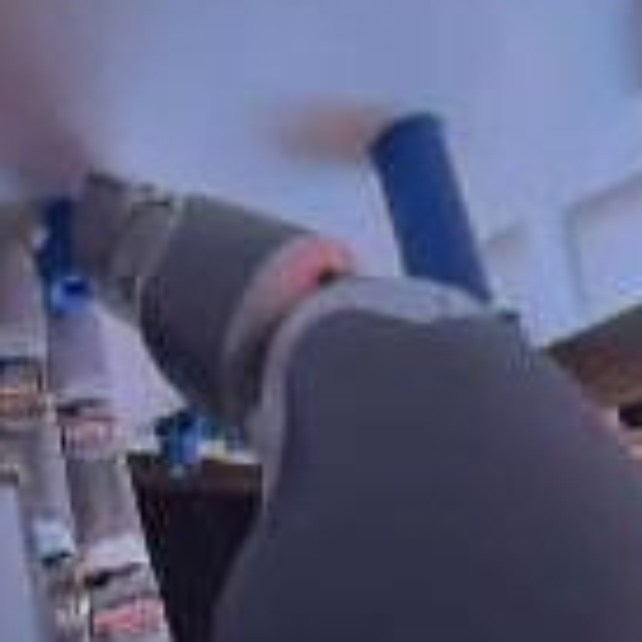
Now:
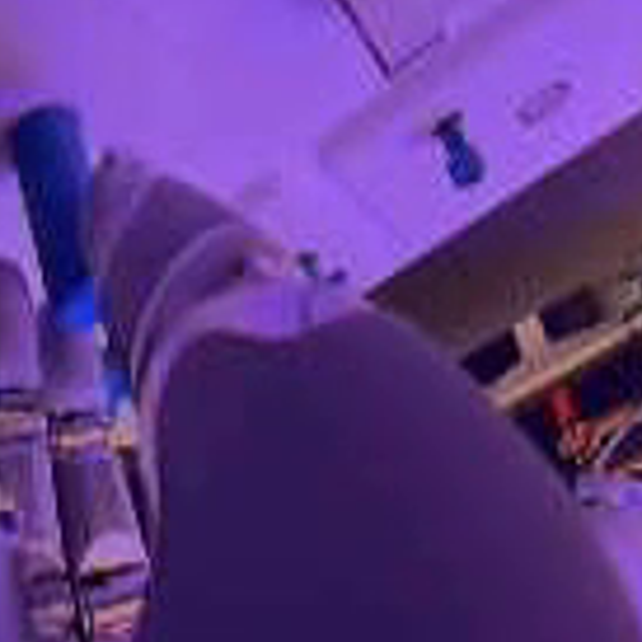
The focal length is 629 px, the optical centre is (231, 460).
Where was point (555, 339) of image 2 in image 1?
[633, 427]
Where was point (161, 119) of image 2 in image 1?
[473, 156]
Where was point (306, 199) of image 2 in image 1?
[534, 253]
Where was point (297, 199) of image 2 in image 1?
[528, 251]
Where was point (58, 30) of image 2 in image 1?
[444, 44]
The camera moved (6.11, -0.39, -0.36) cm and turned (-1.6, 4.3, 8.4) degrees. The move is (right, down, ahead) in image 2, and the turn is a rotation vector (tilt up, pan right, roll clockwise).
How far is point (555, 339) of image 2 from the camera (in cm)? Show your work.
In image 1: (633, 427)
Lens distortion: too large to triangulate
Depth ≈ 160.6 cm
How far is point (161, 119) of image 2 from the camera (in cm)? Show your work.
In image 1: (473, 156)
Lens distortion: too large to triangulate
Depth ≈ 15.8 cm
